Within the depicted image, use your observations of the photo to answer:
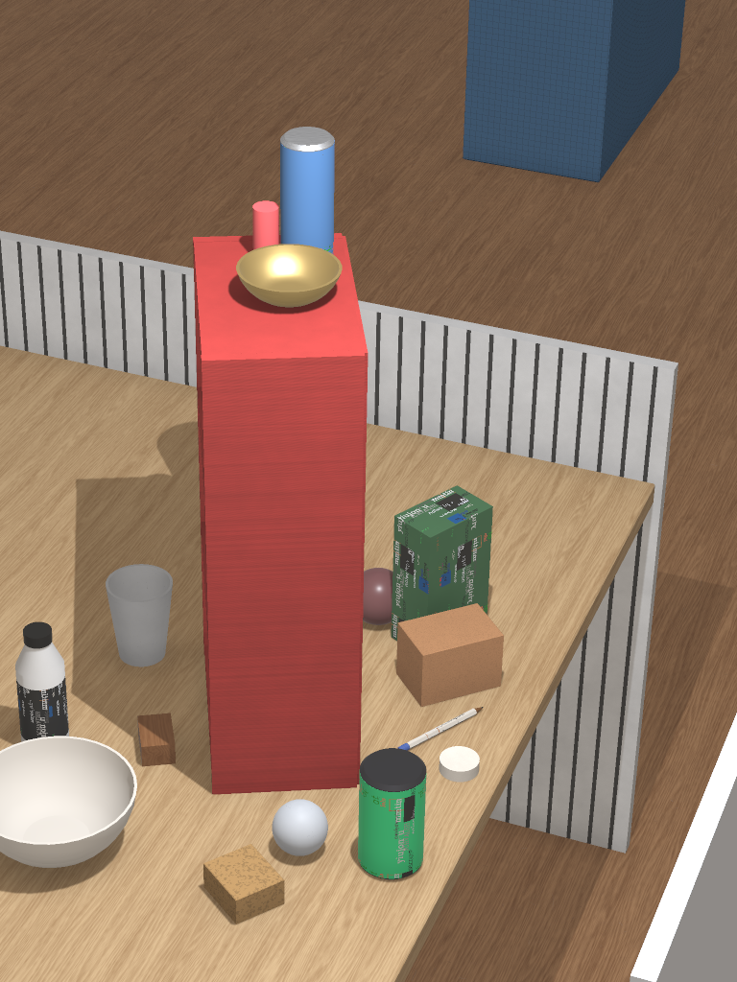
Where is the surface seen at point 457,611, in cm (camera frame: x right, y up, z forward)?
(9.9, -13.5, 259.5)

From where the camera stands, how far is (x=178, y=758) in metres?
2.483

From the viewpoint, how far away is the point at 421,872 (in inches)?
92.02

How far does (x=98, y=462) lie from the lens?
2.982 meters

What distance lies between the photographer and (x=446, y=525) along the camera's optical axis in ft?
8.420

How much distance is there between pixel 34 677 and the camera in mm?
2427

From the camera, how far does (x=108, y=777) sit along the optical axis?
7.852 feet

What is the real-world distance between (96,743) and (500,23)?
3.015m

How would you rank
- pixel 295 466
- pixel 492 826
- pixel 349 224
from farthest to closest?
pixel 349 224
pixel 492 826
pixel 295 466

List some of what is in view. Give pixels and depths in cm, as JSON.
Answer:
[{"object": "box", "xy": [244, 883], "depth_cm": 227.1}]

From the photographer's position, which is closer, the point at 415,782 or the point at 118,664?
the point at 415,782

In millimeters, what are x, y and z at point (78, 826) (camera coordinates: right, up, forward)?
(-298, -344, 2381)

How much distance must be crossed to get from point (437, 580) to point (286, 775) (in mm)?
301

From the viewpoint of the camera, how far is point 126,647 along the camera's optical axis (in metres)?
2.605

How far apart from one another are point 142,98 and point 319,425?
136.88 inches

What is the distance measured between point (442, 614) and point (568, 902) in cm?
77.4

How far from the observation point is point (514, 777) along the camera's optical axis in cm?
329.5

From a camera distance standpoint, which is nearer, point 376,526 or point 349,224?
point 376,526
